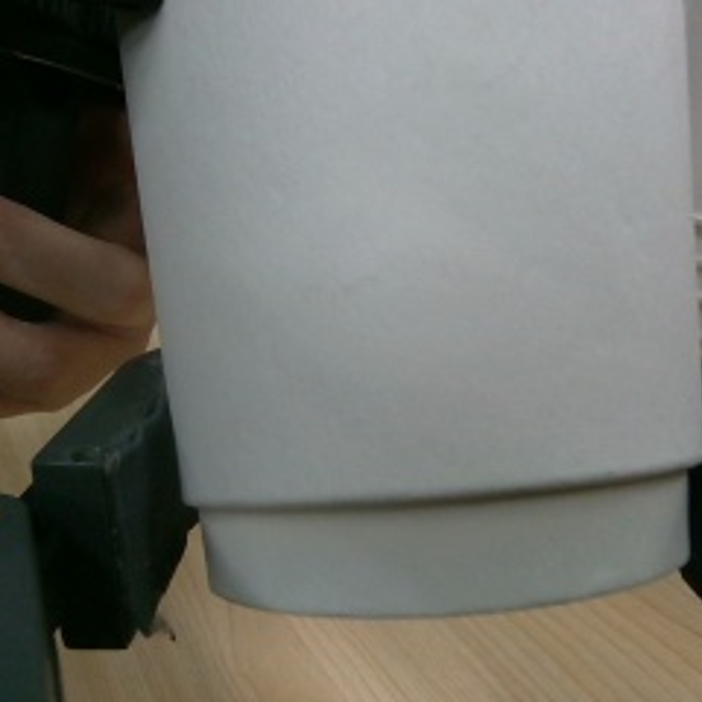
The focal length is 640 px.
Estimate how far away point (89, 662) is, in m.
0.198
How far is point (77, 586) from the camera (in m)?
0.068
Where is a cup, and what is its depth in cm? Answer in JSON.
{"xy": [402, 264], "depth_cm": 5.9}
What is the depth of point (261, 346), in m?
0.063
